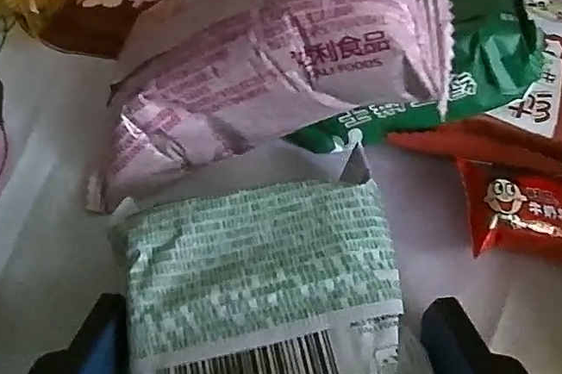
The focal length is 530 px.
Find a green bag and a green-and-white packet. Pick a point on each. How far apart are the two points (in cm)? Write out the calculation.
Green bag: at (496, 62), depth: about 11.6 cm
Green-and-white packet: at (265, 299), depth: about 10.6 cm
Gap across the image: about 7.5 cm
Depth gap = 11.6 - 10.6 = 1.0 cm
Total distance = sqrt(gap across the image^2 + depth gap^2) = sqrt(7.5^2 + 1.0^2) = 7.6 cm
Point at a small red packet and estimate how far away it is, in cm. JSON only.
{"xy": [533, 214], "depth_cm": 12.6}
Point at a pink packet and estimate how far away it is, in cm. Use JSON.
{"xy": [323, 19], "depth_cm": 9.9}
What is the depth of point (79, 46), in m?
0.18
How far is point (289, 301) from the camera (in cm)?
10.5
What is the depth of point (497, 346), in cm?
12.1
